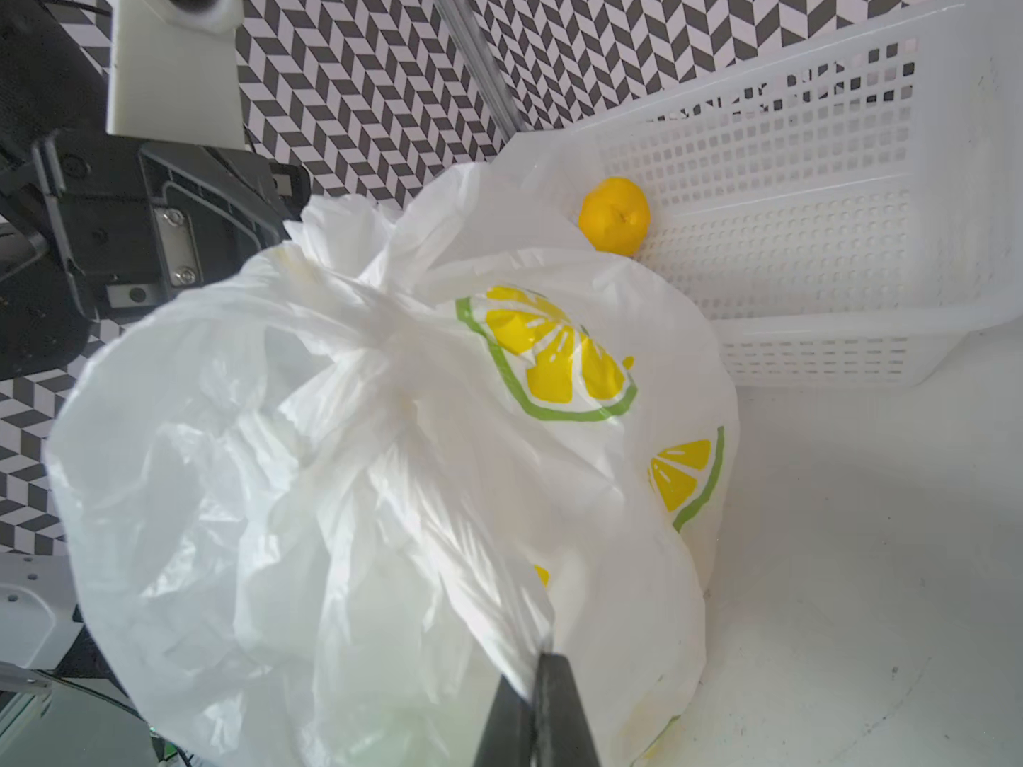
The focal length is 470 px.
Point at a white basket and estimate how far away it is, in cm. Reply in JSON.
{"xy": [851, 174], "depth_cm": 39.2}
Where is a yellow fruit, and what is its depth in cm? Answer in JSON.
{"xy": [615, 212], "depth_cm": 46.3}
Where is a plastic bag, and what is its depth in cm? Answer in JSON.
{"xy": [389, 466], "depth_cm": 10.0}
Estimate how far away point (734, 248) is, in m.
0.434
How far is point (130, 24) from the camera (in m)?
0.181
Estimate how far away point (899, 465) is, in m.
0.282
